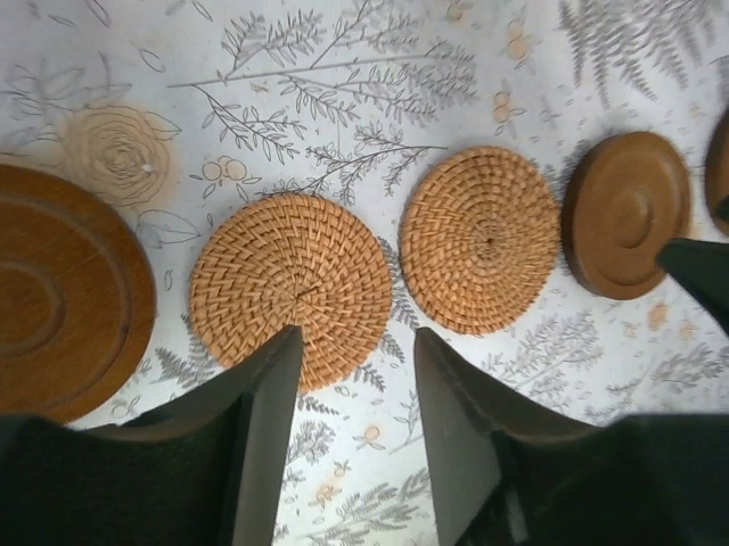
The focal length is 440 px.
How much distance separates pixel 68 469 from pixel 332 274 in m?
0.183

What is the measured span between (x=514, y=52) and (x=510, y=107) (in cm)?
2.9

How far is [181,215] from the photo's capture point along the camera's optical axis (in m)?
0.197

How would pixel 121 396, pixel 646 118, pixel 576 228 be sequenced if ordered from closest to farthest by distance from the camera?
pixel 121 396 < pixel 576 228 < pixel 646 118

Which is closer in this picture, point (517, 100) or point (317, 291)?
point (317, 291)

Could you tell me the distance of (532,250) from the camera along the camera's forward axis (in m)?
0.265

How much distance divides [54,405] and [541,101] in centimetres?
29.0

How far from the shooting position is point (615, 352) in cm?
31.7

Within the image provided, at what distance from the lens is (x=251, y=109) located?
20.0 cm

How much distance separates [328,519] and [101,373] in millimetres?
148

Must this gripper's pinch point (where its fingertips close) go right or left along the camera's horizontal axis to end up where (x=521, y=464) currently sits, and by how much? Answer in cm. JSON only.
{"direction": "right", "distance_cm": 2.2}

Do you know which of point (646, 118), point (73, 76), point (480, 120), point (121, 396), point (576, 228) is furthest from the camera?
point (646, 118)

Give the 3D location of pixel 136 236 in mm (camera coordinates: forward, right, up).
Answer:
(191, -100, 19)

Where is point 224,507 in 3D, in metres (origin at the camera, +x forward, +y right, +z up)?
(0.072, -0.023, -0.037)

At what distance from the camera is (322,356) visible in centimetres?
22.5

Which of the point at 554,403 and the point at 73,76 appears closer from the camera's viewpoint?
the point at 73,76

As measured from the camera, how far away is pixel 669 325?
0.334 m

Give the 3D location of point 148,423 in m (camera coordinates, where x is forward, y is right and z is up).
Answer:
(0.069, -0.035, -0.023)

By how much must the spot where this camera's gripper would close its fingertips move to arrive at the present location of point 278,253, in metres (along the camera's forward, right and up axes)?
(0.061, -0.038, 0.031)

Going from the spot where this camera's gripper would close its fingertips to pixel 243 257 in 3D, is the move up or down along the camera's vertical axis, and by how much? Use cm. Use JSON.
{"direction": "up", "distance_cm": 2.9}

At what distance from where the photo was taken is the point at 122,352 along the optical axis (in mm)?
188

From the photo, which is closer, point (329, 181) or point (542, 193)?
point (329, 181)

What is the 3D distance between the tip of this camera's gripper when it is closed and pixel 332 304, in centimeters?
7.6

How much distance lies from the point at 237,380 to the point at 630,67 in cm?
30.9

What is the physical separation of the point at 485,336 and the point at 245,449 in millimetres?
211

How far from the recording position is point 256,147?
0.668 ft

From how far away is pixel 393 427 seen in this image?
257 millimetres
